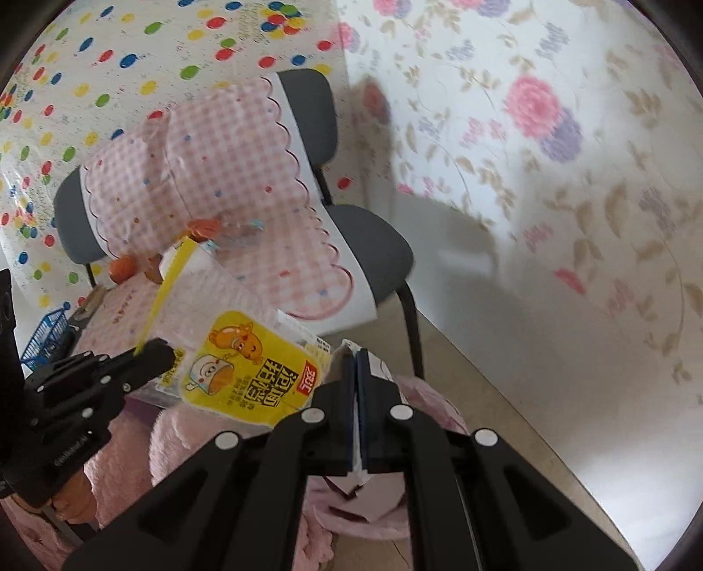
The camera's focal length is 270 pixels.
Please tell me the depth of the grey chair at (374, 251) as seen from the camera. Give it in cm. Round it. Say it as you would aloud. thirty-eight centimetres
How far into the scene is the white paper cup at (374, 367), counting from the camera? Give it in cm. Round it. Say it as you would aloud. eleven centimetres
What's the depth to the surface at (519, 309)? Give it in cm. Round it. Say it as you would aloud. forty-nine centimetres
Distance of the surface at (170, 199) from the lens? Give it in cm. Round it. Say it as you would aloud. forty-nine centimetres
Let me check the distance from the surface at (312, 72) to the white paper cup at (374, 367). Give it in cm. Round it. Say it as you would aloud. sixty-five centimetres
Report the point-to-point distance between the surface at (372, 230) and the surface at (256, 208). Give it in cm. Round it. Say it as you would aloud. thirty centimetres
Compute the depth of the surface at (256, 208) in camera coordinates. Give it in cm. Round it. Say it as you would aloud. fifty-seven centimetres
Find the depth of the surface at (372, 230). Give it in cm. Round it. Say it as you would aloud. forty-three centimetres
